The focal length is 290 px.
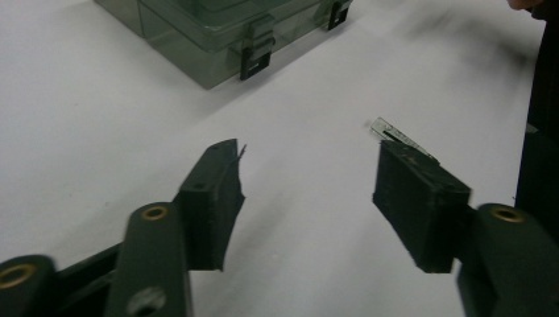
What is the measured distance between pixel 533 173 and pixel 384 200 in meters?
0.213

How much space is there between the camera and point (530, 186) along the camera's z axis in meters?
0.216

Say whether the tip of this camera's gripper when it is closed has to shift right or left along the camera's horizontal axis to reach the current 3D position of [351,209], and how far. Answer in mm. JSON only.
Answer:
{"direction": "right", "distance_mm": 32}

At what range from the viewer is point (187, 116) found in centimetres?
17.6

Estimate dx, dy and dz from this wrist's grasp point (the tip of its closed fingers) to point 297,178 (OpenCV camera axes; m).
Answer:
(0.001, 0.010, 0.058)

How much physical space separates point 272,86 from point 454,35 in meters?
0.258

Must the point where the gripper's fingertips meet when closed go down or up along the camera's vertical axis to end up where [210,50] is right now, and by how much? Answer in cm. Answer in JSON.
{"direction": "up", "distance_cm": 6.2}

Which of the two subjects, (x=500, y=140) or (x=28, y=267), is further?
(x=500, y=140)

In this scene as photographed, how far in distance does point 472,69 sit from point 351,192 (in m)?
0.228

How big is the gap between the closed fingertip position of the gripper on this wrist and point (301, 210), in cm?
5.5

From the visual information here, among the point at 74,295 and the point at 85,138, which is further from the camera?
the point at 85,138

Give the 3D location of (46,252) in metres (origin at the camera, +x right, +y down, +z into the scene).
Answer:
(-0.098, 0.040, 0.120)

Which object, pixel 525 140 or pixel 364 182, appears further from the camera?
pixel 525 140

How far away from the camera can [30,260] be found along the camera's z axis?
5.7 cm

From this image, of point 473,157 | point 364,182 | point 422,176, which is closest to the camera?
point 422,176

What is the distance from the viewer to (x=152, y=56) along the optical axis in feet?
0.644

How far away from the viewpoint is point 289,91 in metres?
0.210

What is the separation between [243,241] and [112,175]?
0.074 m

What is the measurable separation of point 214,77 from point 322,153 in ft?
0.277

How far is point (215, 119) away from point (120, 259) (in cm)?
13.2

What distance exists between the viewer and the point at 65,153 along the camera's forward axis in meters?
0.144

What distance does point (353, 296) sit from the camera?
14.1cm

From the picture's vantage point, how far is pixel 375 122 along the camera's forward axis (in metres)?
0.214

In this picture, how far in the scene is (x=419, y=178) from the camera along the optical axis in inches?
2.96

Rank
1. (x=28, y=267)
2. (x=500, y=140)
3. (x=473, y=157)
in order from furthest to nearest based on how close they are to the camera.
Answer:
1. (x=500, y=140)
2. (x=473, y=157)
3. (x=28, y=267)

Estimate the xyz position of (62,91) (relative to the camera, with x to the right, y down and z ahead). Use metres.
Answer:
(-0.126, -0.039, 0.164)

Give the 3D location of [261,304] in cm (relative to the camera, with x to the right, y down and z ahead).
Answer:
(-0.8, 6.6, 12.9)
